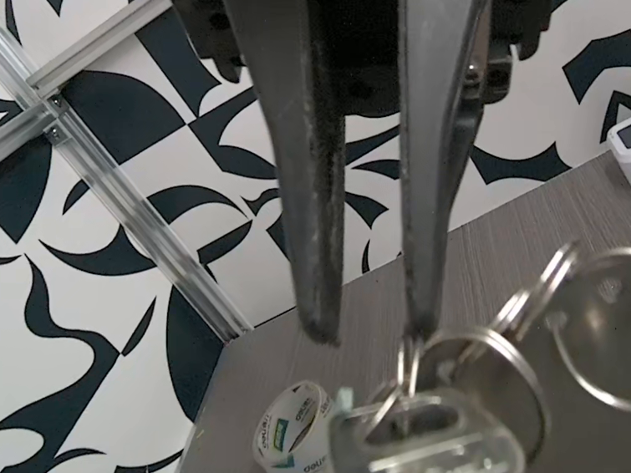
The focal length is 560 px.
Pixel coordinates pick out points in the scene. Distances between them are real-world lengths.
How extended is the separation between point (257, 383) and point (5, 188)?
0.388 m

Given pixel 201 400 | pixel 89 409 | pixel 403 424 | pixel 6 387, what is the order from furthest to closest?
pixel 201 400
pixel 89 409
pixel 6 387
pixel 403 424

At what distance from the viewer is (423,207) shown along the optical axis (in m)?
0.101

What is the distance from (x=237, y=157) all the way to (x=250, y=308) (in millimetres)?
257

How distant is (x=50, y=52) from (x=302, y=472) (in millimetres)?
595

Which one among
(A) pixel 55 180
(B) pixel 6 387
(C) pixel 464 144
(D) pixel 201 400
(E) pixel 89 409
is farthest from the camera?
(D) pixel 201 400

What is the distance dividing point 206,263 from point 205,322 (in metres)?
0.089

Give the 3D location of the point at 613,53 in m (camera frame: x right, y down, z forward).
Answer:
(0.389, -0.220, 0.659)

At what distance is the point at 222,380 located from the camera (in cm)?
87.3

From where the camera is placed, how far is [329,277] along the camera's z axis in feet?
0.379

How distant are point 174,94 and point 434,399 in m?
0.760

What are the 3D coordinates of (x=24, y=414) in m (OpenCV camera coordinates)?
(-0.299, 0.165, 0.690)

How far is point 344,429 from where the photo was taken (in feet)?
0.303

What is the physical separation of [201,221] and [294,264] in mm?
810

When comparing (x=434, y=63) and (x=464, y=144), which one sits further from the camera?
(x=464, y=144)

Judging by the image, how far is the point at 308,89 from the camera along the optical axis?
0.112 meters

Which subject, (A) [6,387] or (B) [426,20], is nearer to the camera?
(B) [426,20]

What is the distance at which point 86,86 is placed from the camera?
809 millimetres

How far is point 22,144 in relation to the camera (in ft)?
2.591

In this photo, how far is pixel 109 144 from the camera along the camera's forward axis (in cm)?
85.3

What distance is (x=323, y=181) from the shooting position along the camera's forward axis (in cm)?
11.6

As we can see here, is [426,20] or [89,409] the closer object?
[426,20]

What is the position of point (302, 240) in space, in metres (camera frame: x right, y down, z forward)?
(-0.002, 0.000, 0.107)
